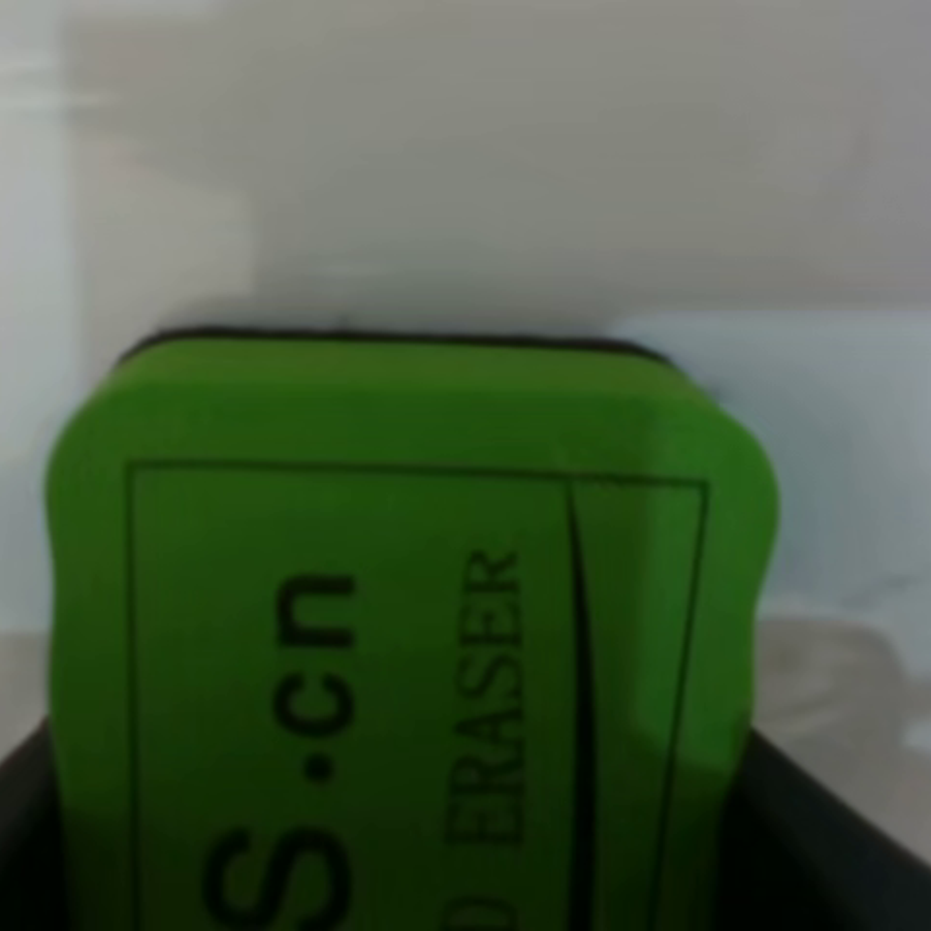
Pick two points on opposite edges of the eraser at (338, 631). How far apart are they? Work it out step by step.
Actual size ≈ 5.5 cm
Edge pixels: (53, 631), (751, 631)
Size in pixels = 751 - 53 = 698 px
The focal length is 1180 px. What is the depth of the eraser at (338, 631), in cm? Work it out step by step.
Depth = focal length × actual size / size in pixels = 1180 × 5.5 / 698 = 9.3 cm
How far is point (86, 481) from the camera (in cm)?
9.0
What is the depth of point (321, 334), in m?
0.110
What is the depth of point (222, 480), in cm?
9.0
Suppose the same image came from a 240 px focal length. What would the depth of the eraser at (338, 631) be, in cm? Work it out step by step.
Depth = focal length × actual size / size in pixels = 240 × 5.5 / 698 = 1.9 cm
